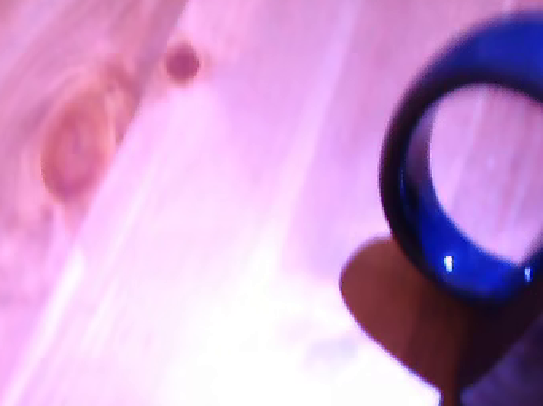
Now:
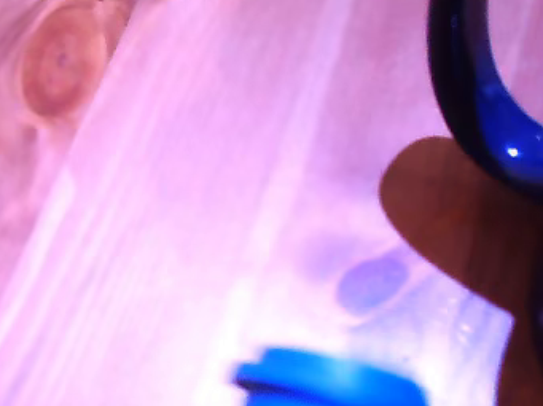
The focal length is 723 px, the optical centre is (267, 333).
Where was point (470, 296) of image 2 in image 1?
[408, 373]
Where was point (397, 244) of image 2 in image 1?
[351, 326]
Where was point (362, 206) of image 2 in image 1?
[324, 293]
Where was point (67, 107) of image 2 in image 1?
[80, 190]
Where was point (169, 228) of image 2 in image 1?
[163, 303]
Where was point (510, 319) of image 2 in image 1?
[438, 395]
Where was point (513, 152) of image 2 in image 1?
[446, 264]
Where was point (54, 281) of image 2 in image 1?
[65, 344]
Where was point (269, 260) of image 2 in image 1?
[245, 335]
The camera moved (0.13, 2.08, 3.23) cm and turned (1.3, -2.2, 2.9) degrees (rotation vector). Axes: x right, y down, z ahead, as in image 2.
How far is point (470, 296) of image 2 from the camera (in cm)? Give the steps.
Same point in image 1: (408, 373)
Lens distortion: small
With the camera's turn undone = (408, 373) rotated by (-1.3, 2.2, -2.9) degrees = (440, 382)
Parallax in y = 382 - 296 = 86 px
Pixels from centre = 382 - 333 = 49 px
Depth = (focal length · move down - pixels from centre · move ahead) / parallax = (723 · 2.08 - 49 · 3.23) / 86 = (1503.84 - 158.27) / 86 = 1345.57 / 86 = 15.6 cm
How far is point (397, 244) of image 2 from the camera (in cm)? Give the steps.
Same point in image 1: (351, 326)
Lens distortion: small
With the camera's turn undone = (351, 326) rotated by (-1.3, 2.2, -2.9) degrees = (379, 337)
Parallax in y = 337 - 244 = 93 px
Pixels from centre = 337 - 333 = 4 px
Depth = (focal length · move down - pixels from centre · move ahead) / parallax = (723 · 2.08 - 4 · 3.23) / 93 = (1503.84 - 12.92) / 93 = 1490.92 / 93 = 16.0 cm
